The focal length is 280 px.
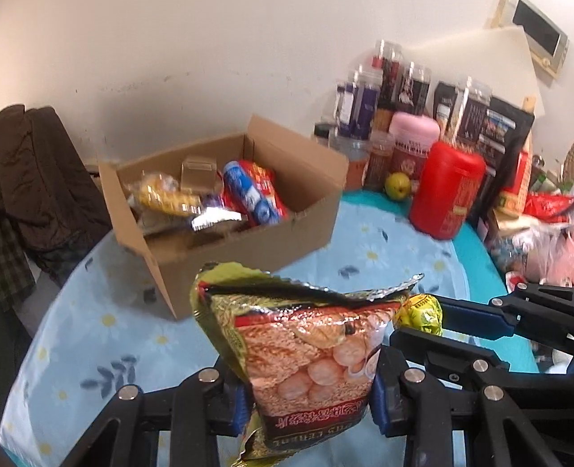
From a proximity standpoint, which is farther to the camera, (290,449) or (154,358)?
(154,358)

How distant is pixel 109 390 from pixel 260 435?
20.8 cm

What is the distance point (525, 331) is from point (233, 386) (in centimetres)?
15.2

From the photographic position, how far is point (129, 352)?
8.61 inches

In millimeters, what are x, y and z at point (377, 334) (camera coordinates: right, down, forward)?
(27, 30, 76)

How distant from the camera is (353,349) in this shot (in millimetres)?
73

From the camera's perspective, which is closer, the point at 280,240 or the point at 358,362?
the point at 358,362

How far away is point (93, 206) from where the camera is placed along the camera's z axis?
29.22 inches

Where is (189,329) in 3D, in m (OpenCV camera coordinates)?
(-0.101, 0.096, 0.257)

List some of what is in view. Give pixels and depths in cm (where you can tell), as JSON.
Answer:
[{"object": "lollipop", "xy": [421, 314], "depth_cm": 11.7}, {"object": "green apple", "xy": [399, 184], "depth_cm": 48.3}, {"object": "open cardboard box", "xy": [229, 235]}, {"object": "chair", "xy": [28, 182]}, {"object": "red canister", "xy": [446, 188], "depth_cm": 36.7}]

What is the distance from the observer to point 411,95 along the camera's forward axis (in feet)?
1.46

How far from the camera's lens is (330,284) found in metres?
0.32

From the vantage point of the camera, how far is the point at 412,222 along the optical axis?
1.454ft

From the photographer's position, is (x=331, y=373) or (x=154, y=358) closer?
(x=331, y=373)

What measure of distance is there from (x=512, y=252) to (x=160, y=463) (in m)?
0.53

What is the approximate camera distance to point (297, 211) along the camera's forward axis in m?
0.42

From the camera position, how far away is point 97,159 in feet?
2.70

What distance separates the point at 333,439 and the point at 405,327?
0.14 m
